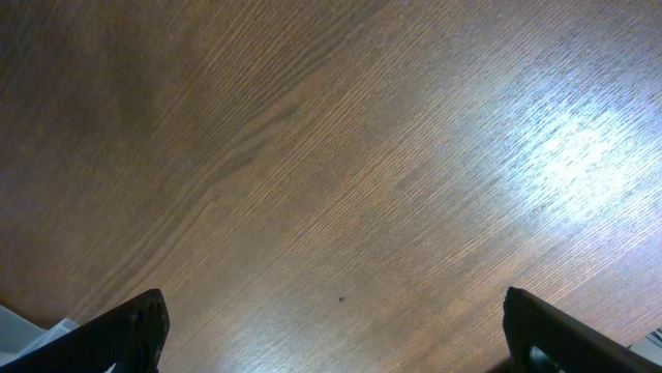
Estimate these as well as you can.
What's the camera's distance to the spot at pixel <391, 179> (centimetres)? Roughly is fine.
roughly 27cm
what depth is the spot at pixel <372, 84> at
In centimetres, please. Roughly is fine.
roughly 24cm
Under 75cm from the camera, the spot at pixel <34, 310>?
yes
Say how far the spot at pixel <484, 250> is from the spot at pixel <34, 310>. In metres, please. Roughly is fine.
roughly 0.43m
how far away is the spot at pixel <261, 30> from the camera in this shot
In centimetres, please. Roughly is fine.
roughly 23cm
